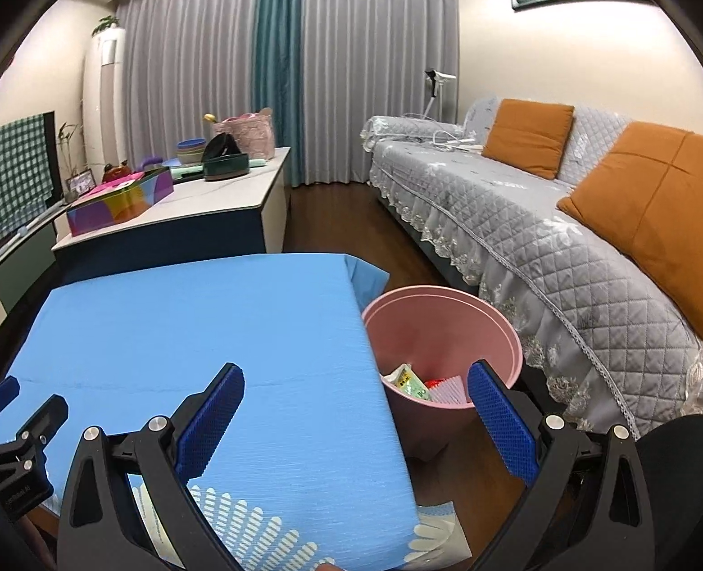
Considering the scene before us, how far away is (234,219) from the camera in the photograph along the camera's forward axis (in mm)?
448

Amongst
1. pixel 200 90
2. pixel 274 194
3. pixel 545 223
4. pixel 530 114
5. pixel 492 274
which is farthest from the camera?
pixel 200 90

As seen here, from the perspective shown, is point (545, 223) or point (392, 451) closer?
point (392, 451)

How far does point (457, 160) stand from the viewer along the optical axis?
1.003 meters

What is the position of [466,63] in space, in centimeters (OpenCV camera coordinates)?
(94.9, -185.4, 159.8)

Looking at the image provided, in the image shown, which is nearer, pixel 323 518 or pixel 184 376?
pixel 323 518

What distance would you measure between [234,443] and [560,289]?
54.4 centimetres

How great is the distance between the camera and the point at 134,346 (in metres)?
0.291

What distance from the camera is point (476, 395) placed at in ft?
0.327

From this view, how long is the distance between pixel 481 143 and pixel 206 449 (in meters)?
1.890

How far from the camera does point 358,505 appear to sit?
0.547ft

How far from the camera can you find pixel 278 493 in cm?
17.2

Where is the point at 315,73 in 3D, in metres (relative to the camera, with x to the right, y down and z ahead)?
(-0.291, -1.665, 1.688)

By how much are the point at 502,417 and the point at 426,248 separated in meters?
1.000

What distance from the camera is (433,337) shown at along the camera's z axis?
51.0 centimetres

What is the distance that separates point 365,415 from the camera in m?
0.240

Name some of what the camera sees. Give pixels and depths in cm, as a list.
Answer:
- green-and-yellow wrapper [411, 383]: 46.8 cm
- pink wastebasket [445, 318]: 48.7 cm

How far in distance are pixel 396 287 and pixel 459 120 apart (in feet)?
6.215
